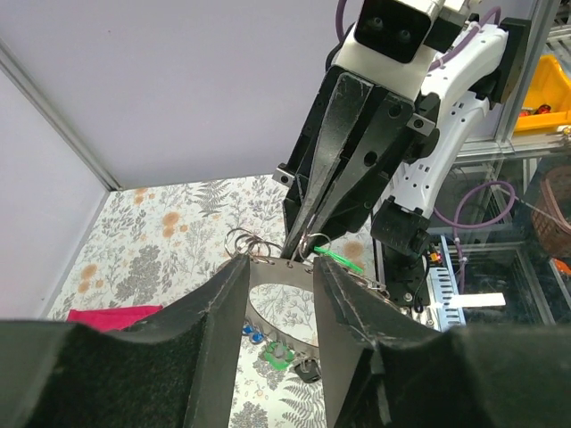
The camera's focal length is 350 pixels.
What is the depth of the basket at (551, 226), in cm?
89.5
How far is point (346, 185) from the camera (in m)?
0.209
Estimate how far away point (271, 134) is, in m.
0.850
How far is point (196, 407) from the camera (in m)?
0.068
